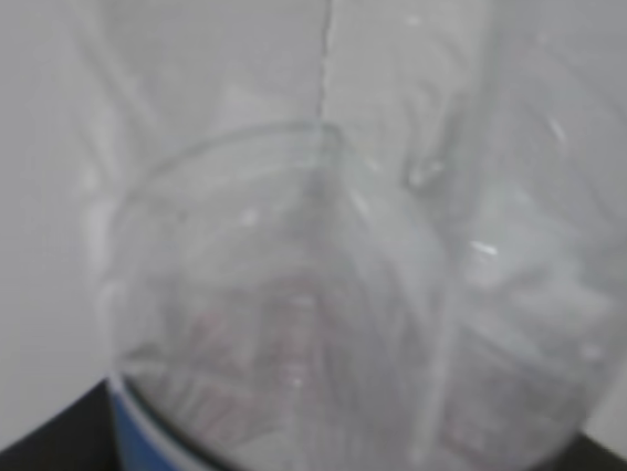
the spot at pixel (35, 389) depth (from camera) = 8.3 inches.
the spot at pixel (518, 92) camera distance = 9.4 inches.
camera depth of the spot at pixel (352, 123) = 9.4 inches.
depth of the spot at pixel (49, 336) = 8.3 inches.
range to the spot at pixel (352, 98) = 9.4 inches.
